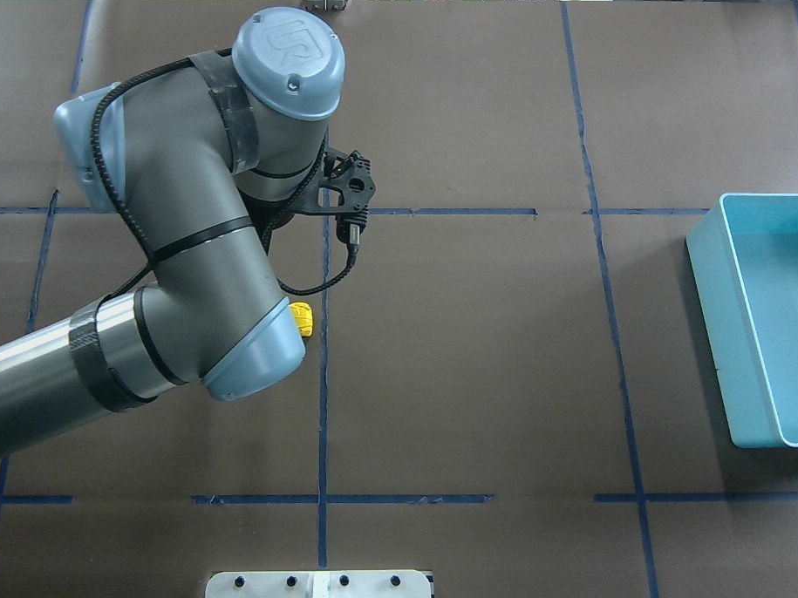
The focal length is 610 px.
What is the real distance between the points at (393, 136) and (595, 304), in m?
0.386
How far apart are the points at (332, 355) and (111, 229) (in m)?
0.374
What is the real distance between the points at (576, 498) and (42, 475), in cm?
66.8
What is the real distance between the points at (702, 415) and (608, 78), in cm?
53.8
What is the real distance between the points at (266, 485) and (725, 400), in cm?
60.5
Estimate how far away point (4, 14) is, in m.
1.026
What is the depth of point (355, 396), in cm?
79.9
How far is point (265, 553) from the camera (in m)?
0.735
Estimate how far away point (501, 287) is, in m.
0.859
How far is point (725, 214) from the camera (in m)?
0.800
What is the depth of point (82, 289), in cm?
85.2
